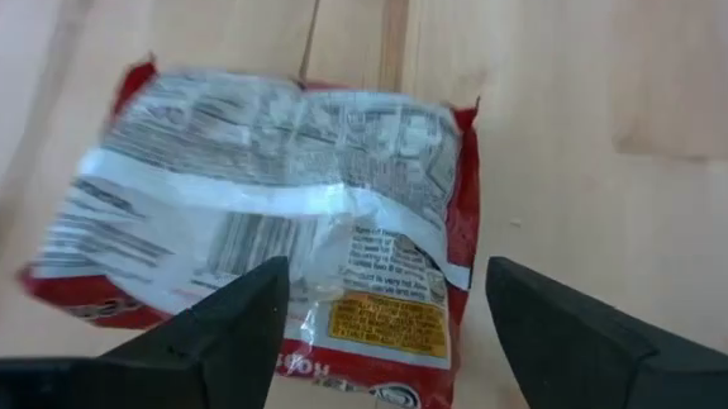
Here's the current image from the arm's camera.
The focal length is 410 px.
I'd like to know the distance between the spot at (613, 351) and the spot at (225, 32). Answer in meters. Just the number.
0.197

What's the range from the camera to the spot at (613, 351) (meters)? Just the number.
0.063

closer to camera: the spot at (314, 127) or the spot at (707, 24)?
spot at (314, 127)

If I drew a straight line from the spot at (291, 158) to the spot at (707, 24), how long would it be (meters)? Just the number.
0.190

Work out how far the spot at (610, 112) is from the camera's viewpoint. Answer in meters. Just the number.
0.170

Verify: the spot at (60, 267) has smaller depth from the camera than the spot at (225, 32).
yes

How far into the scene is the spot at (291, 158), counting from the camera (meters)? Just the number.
0.128

